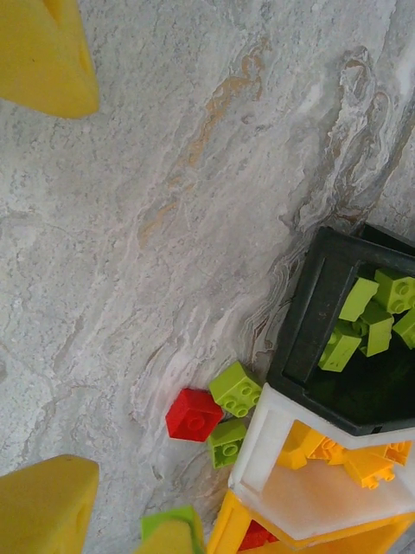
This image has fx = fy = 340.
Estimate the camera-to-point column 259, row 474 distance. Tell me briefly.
Looks like 27.7cm.

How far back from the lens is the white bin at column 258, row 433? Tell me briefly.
I'd say 26.2cm.

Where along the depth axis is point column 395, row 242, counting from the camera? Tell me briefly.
Point column 395, row 242 sits about 20.6cm away.

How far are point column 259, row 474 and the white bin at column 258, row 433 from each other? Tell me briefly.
Around 4.5cm.

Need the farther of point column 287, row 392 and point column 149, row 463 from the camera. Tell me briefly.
Point column 149, row 463, I'd say.

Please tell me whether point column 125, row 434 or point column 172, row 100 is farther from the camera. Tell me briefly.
My answer is point column 125, row 434.

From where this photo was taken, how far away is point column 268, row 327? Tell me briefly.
Estimated at 25.8cm.

